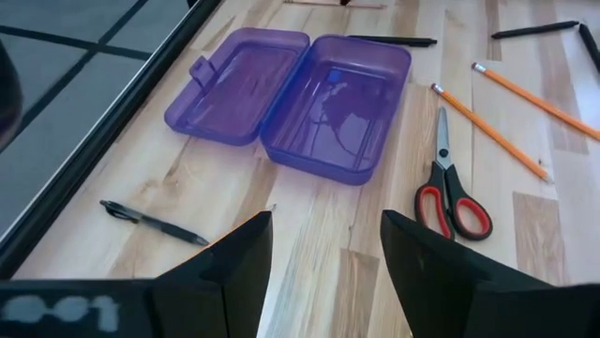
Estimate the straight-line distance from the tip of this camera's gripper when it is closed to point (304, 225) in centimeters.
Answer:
21.9

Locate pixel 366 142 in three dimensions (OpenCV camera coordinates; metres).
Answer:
(0.080, -0.037, 0.379)

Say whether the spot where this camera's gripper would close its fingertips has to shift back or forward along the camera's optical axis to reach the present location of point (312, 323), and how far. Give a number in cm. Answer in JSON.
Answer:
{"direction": "forward", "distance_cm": 16.6}

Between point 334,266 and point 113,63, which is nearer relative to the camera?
point 334,266

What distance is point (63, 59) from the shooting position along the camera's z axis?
72.50 inches

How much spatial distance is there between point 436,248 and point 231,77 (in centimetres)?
43.3

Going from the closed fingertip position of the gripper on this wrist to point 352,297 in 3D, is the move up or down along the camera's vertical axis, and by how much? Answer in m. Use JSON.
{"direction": "down", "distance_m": 0.099}

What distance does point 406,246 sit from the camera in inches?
3.35

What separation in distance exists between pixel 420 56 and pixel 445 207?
25.8 centimetres

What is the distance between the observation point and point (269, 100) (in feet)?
1.39

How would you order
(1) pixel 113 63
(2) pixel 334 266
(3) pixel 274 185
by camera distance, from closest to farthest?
(2) pixel 334 266 → (3) pixel 274 185 → (1) pixel 113 63

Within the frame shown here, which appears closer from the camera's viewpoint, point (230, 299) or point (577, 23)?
point (230, 299)

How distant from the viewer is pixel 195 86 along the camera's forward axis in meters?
0.43

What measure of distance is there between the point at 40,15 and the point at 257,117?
2.66 metres

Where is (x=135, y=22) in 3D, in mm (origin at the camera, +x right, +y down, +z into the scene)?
(-1120, -1007, 2021)

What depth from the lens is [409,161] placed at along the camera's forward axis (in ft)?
1.20

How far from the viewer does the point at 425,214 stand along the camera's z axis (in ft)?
1.06

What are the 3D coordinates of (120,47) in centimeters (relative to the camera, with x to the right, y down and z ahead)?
(-113.6, -77.9, 188.1)

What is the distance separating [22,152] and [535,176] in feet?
6.49

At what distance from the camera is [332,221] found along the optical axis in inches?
12.88

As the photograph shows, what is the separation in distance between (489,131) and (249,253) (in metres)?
0.40

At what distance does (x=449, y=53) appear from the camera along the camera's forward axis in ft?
1.52

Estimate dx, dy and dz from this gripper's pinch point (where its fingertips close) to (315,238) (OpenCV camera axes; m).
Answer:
(0.004, 0.050, 0.208)

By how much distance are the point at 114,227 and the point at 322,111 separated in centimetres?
28.4

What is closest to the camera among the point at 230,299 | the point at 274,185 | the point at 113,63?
the point at 230,299

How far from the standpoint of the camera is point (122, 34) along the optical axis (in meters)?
1.95

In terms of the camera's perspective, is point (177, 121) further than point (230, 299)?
Yes
